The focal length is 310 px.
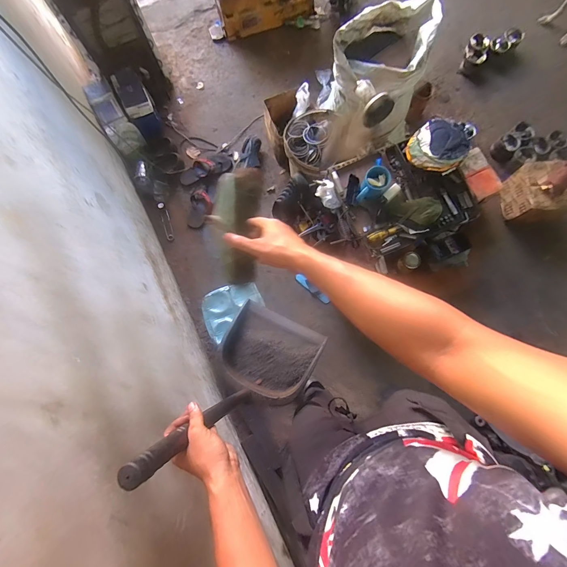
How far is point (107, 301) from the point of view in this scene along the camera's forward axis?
0.744 metres

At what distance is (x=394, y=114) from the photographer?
1.211 meters

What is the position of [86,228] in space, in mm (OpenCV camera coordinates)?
(-523, -146, 814)

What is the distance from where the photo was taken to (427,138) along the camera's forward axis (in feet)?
3.290

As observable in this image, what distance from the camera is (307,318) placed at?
1.362 meters

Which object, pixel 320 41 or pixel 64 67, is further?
pixel 320 41

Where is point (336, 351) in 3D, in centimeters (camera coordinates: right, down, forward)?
(22.6, 29.2, 131.0)

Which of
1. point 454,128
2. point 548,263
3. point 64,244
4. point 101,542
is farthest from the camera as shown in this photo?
point 548,263

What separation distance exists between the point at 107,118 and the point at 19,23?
0.369 meters

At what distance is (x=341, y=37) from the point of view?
1025 millimetres

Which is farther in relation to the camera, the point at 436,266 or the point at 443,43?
the point at 443,43

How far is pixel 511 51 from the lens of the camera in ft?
5.193

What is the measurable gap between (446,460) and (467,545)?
153mm

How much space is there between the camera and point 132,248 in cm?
107.4

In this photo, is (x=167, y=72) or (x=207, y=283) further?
(x=167, y=72)

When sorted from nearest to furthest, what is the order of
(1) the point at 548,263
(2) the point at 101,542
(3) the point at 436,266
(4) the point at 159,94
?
1. (2) the point at 101,542
2. (3) the point at 436,266
3. (1) the point at 548,263
4. (4) the point at 159,94

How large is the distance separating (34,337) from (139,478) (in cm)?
30.8

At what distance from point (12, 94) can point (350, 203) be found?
38.58 inches

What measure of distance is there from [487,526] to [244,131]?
1661 mm

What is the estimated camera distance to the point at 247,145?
1.424m

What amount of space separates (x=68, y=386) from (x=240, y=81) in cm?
165.6

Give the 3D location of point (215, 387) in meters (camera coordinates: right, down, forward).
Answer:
(-0.277, 0.426, 1.250)

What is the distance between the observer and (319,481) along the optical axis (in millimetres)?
499
